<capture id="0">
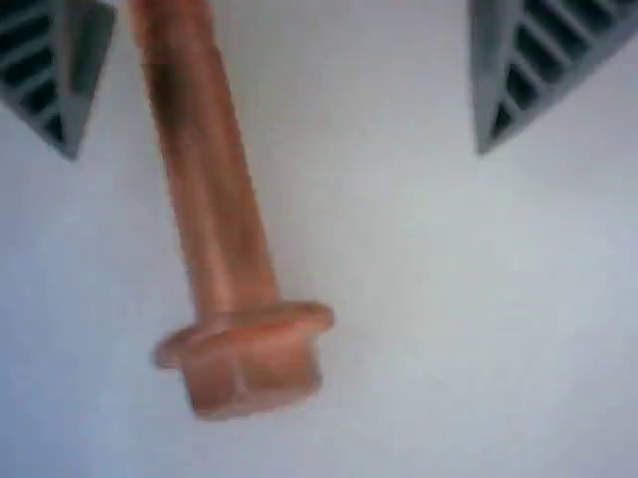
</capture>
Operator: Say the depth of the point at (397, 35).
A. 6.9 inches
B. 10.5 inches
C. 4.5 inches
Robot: C
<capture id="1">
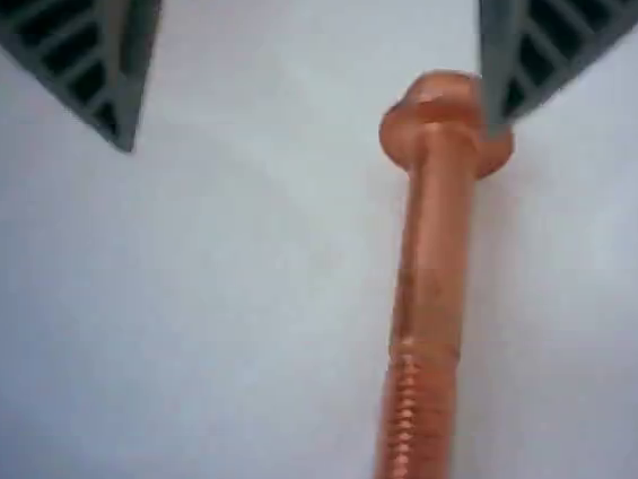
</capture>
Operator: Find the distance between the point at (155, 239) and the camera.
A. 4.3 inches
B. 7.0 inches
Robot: B
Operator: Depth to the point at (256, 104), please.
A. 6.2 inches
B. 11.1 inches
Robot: A
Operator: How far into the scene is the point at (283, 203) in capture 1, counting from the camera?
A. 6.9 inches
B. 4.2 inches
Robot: A
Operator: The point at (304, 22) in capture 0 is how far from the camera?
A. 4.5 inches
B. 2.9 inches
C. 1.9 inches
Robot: A
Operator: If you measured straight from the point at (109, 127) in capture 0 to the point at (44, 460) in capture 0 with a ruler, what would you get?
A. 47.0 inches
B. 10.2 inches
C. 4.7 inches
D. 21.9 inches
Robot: C
